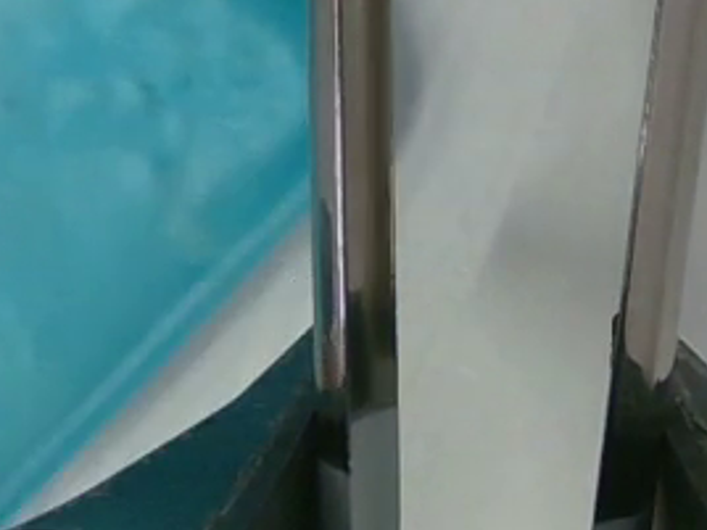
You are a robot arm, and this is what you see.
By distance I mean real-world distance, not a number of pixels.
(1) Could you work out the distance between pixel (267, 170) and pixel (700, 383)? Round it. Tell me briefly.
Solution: Straight line: 9 centimeters.
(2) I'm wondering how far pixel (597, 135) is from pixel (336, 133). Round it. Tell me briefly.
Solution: Somewhere around 4 centimeters.
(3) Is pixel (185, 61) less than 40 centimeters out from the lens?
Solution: yes
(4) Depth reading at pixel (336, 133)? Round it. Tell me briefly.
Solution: Estimated at 17 centimeters.
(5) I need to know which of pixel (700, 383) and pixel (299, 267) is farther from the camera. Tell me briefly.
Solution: Pixel (299, 267), I'd say.
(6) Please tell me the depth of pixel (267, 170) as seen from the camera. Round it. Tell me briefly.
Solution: 18 centimeters from the camera.
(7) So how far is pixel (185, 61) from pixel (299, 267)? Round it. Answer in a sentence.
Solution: The distance is about 4 centimeters.
